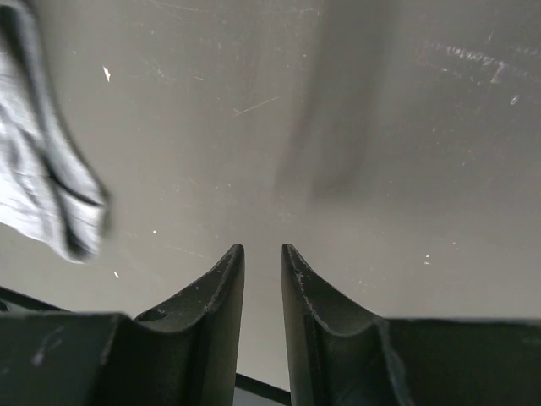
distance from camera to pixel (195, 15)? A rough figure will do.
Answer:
12 cm
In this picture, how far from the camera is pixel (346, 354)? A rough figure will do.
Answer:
5 cm
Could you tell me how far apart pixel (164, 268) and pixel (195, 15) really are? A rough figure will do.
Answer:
18 cm
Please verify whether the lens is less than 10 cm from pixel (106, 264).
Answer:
no
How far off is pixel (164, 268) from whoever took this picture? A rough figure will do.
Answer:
25 cm
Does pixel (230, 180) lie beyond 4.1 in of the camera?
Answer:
yes
